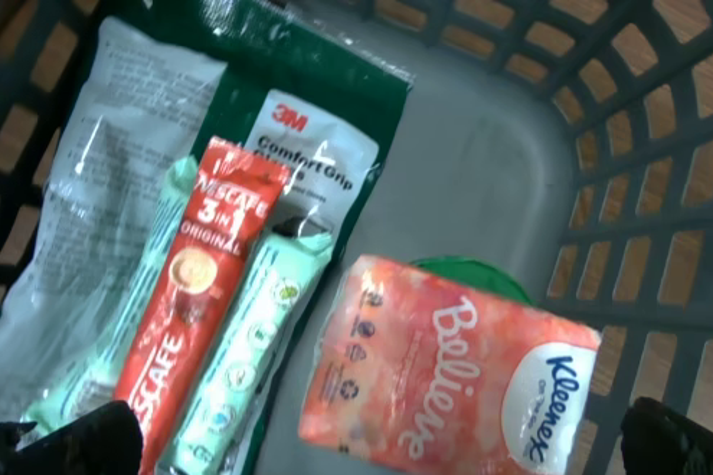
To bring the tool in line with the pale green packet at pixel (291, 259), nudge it left.
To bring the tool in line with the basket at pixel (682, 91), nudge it right.
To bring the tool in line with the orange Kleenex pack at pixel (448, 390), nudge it right.
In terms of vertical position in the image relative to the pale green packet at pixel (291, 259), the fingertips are further down.
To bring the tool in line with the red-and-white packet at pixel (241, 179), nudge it left.
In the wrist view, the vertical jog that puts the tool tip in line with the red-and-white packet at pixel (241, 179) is 2.2 centimeters up.
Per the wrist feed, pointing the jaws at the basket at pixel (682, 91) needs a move up.
